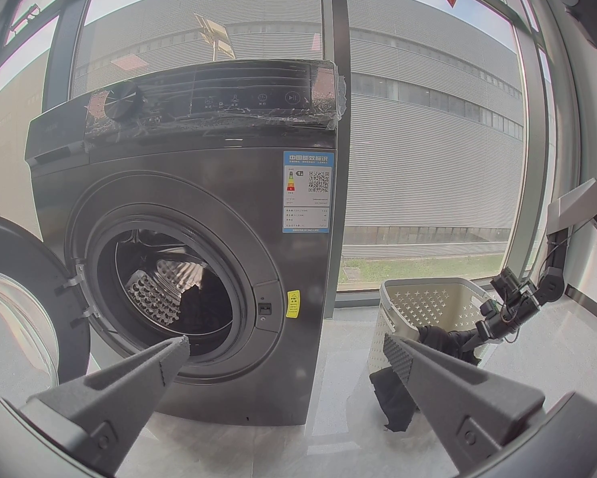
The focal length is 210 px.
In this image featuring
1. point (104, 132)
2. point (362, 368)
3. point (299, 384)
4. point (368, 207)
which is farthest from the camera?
point (368, 207)

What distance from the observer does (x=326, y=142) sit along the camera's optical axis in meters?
0.253

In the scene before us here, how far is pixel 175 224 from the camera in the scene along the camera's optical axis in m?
0.276

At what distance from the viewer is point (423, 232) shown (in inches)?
40.40

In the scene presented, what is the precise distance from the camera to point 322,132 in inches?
9.71

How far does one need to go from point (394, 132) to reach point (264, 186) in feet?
2.731

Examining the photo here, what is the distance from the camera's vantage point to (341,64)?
62.9 centimetres

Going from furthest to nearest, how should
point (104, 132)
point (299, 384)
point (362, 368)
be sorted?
1. point (362, 368)
2. point (299, 384)
3. point (104, 132)

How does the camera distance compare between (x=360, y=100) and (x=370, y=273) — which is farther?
(x=370, y=273)

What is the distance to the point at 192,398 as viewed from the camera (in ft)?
1.347

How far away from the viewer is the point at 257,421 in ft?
1.526

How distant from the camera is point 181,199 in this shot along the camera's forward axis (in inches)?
10.40

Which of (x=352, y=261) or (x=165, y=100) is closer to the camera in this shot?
(x=165, y=100)

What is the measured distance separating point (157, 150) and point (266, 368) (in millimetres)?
432

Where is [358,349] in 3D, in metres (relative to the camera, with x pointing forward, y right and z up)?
(0.809, 0.255, -0.464)

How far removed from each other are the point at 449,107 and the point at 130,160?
1.267 m

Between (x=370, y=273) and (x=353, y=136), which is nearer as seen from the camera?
(x=353, y=136)

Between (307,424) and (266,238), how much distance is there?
606 mm

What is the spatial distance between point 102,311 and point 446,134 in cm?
143.3

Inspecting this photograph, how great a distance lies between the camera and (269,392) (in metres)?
0.412

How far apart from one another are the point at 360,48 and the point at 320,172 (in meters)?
0.863

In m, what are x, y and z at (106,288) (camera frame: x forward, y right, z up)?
(0.319, -0.390, -0.106)

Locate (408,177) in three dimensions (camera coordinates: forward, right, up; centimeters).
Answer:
(90.1, 52.1, 28.2)
